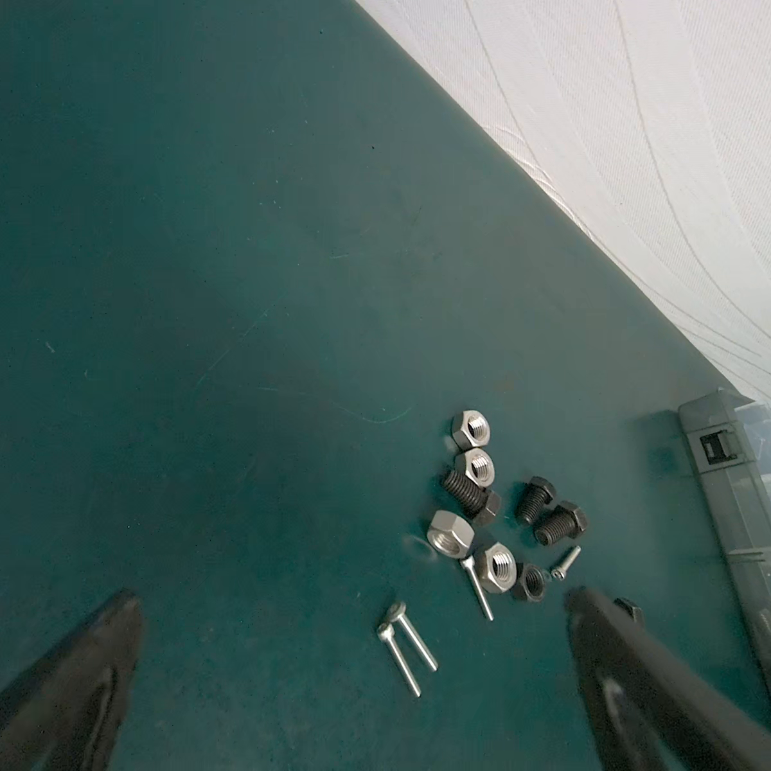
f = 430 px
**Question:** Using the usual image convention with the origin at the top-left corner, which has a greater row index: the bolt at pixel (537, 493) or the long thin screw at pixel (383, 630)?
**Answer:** the long thin screw

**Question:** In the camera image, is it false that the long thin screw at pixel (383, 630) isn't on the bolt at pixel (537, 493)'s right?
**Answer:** no

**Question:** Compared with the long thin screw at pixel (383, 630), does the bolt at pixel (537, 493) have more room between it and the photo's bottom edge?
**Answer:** yes

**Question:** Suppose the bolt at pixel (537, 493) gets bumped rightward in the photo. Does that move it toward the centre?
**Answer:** no

